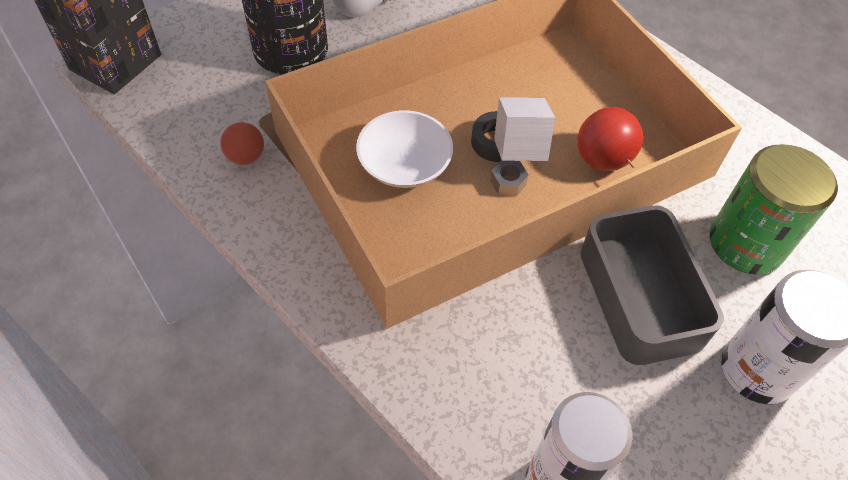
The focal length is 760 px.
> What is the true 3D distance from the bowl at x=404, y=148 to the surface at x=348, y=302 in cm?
I'd say 18.4 centimetres.
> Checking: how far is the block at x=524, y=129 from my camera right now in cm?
71.8 centimetres, roughly.
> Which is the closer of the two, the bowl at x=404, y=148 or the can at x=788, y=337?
The can, I think.
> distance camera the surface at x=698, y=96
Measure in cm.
I'd estimate 75.3 centimetres.
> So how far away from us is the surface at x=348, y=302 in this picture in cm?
Close to 69.2 centimetres.
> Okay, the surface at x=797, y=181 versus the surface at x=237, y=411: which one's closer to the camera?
The surface at x=797, y=181 is the nearer one.
